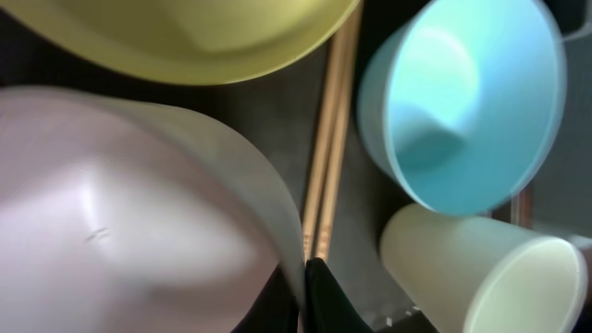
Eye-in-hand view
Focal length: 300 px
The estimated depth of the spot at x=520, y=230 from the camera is 14.2cm.
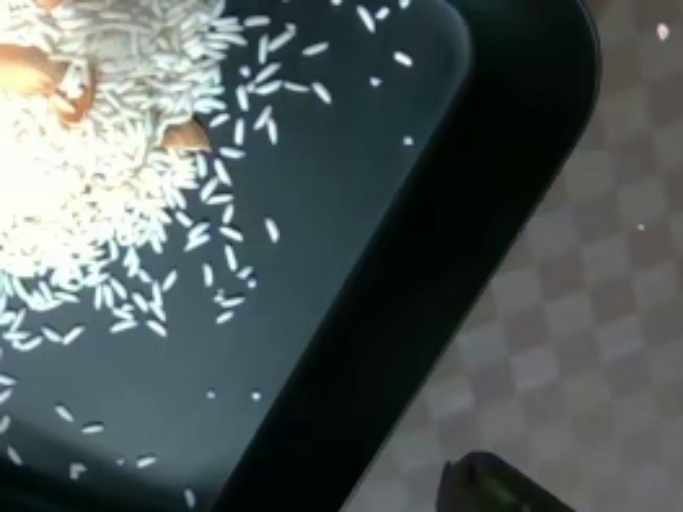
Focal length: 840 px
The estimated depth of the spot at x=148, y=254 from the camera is 20.5cm.
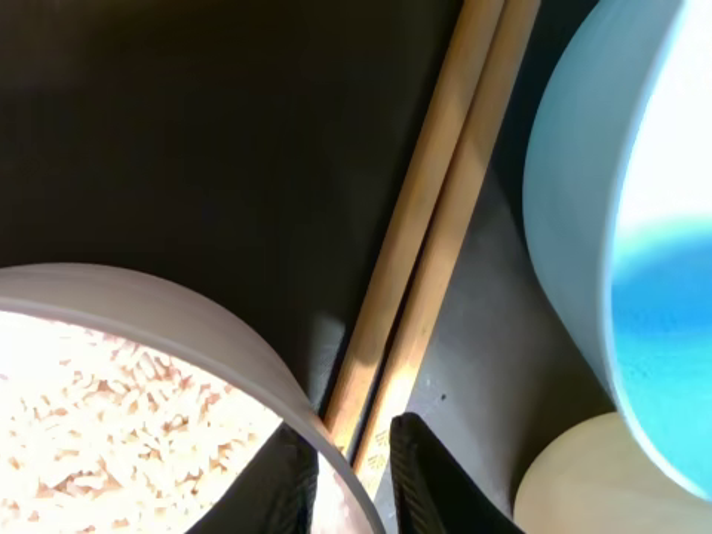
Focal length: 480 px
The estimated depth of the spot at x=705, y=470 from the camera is 8.2cm.
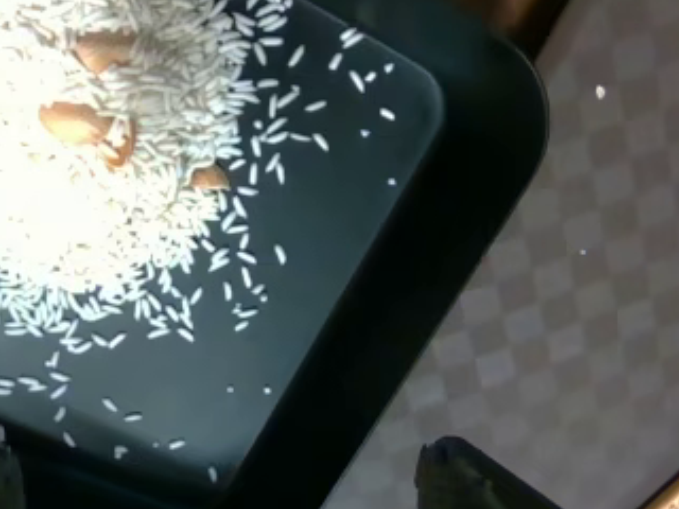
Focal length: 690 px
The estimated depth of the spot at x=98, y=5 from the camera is 17.1cm.
